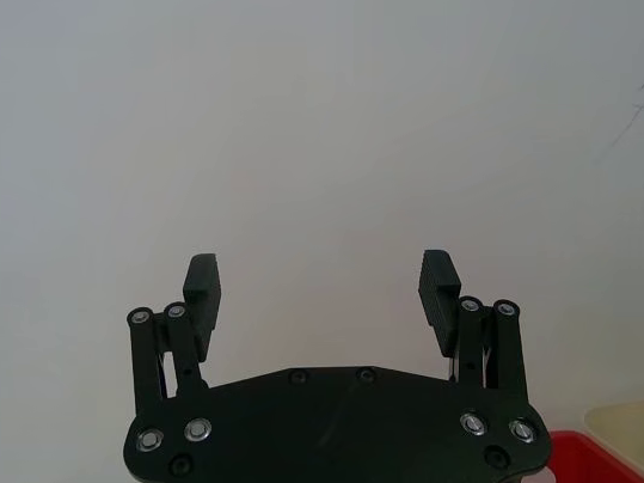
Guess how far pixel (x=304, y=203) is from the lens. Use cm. 50.9 centimetres
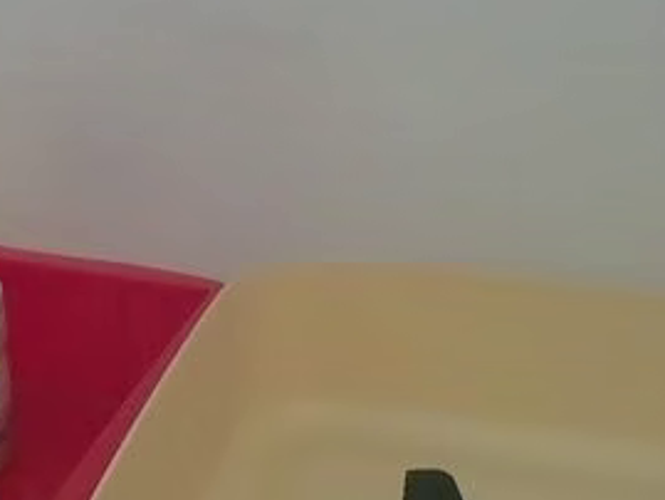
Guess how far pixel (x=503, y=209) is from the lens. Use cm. 50.0 centimetres
